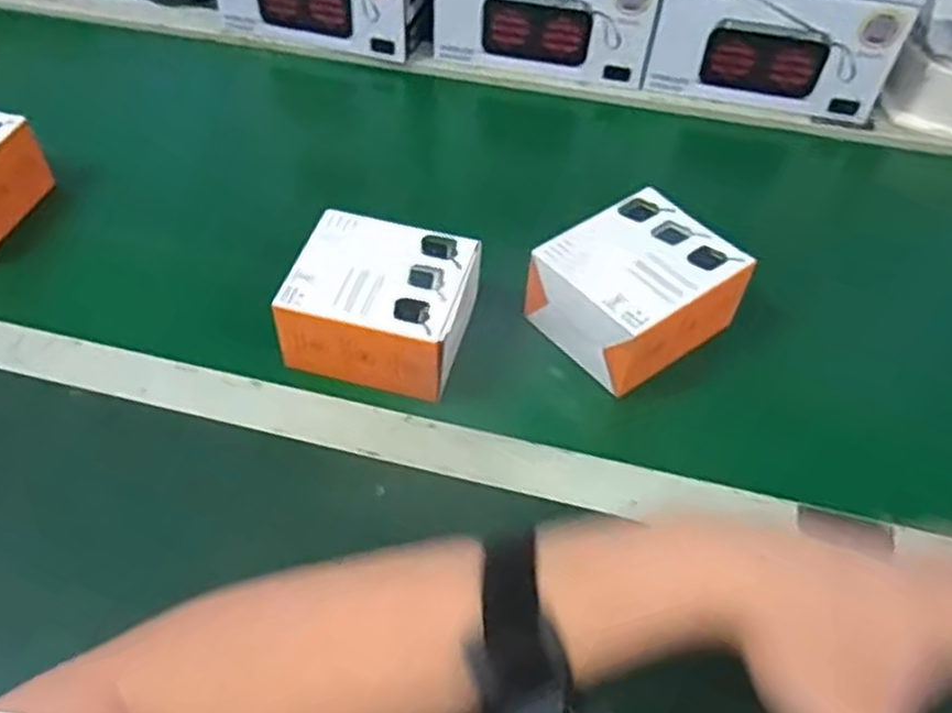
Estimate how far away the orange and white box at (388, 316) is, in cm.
55.1
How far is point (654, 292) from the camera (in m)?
0.526
